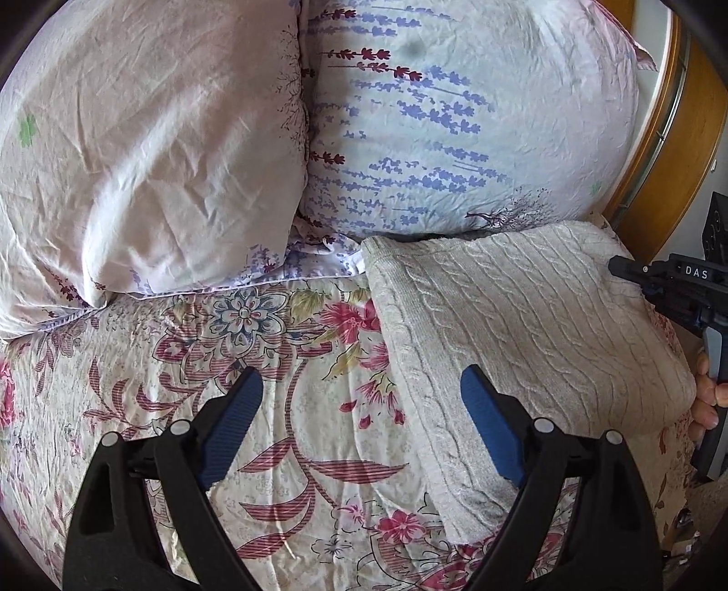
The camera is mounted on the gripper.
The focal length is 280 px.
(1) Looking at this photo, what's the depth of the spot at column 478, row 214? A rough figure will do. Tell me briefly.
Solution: The range from the camera to the spot at column 478, row 214 is 0.25 m.
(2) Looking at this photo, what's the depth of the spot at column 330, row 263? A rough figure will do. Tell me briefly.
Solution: The range from the camera to the spot at column 330, row 263 is 0.25 m.
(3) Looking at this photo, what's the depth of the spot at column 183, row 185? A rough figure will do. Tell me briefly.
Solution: The range from the camera to the spot at column 183, row 185 is 0.14 m.
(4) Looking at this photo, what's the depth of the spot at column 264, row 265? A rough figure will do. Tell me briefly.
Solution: The range from the camera to the spot at column 264, row 265 is 0.22 m.
